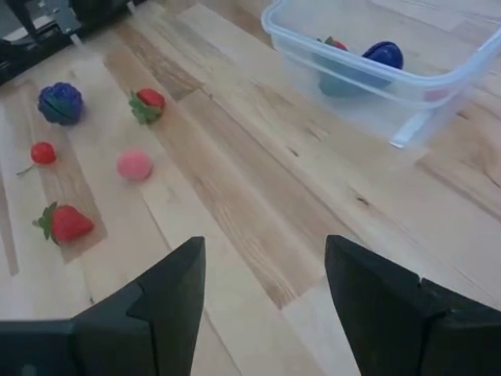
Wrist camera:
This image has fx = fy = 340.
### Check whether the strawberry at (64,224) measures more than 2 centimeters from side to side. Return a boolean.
true

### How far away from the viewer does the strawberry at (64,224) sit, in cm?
30.4

